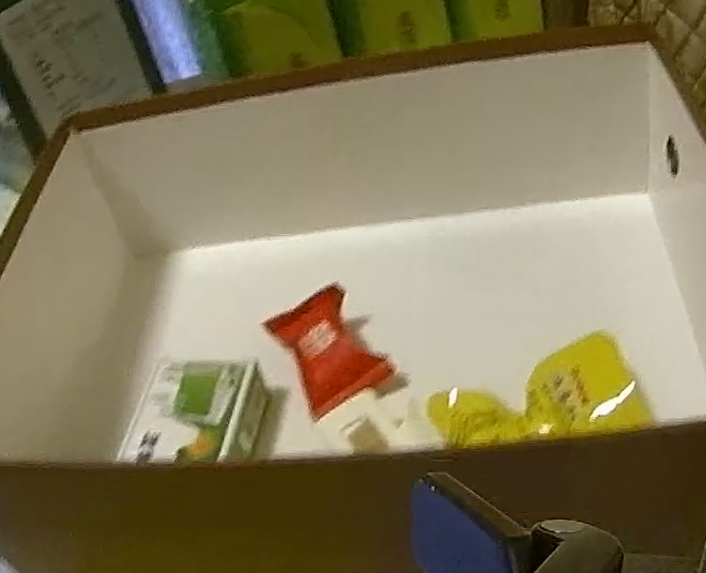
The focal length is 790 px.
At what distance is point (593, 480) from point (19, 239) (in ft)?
0.964

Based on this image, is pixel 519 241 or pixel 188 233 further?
pixel 188 233

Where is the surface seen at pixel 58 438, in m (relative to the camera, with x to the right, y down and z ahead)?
(-0.151, 0.080, 0.392)

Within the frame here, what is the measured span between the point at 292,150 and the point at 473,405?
0.592 feet

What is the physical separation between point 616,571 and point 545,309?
1.146ft

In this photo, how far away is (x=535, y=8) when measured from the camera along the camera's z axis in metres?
0.566

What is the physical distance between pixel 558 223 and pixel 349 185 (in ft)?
0.419

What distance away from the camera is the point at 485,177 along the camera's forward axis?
1.538 ft

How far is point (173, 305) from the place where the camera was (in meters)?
0.483

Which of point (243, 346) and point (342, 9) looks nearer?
point (243, 346)

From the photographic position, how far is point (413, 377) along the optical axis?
41.0 centimetres

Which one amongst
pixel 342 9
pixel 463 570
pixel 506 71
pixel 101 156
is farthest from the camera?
pixel 342 9

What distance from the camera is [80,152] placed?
18.01 inches

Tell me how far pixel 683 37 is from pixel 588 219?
259 mm

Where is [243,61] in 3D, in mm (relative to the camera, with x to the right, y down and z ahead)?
(-68, -145, 500)

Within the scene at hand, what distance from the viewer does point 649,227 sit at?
1.484 feet

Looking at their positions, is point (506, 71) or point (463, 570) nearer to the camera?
point (463, 570)

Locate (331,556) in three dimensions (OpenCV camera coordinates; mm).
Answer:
(-6, 103, 297)

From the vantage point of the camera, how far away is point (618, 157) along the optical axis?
1.488ft

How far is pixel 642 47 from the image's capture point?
399mm

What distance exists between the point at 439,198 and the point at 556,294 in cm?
9.5

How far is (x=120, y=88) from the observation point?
569mm

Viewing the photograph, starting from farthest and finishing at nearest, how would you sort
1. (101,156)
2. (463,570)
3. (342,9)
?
(342,9)
(101,156)
(463,570)
